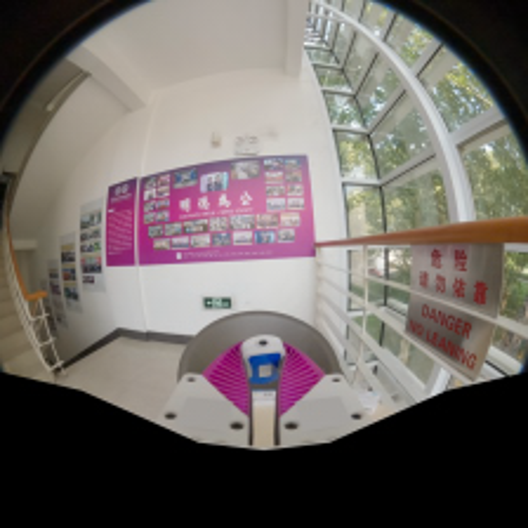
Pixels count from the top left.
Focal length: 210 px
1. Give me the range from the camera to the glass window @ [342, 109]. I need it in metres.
2.171
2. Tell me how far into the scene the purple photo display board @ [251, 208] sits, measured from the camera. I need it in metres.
2.249
